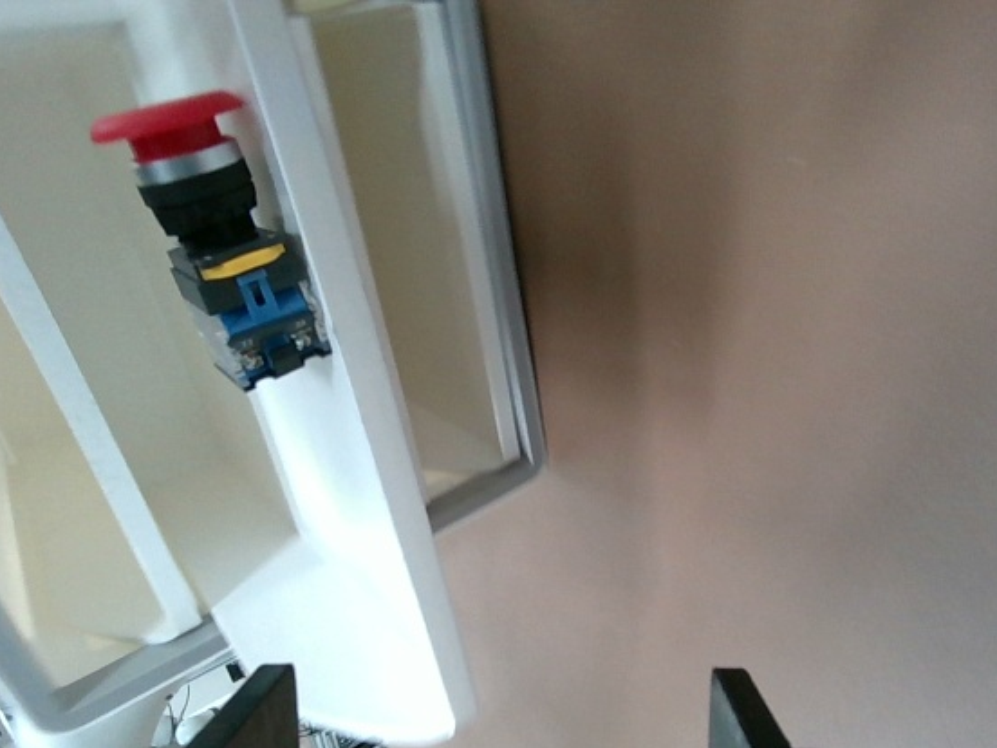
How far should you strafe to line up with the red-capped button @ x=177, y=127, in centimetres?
8.9 left

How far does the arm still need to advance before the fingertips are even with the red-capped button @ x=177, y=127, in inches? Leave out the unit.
1.4

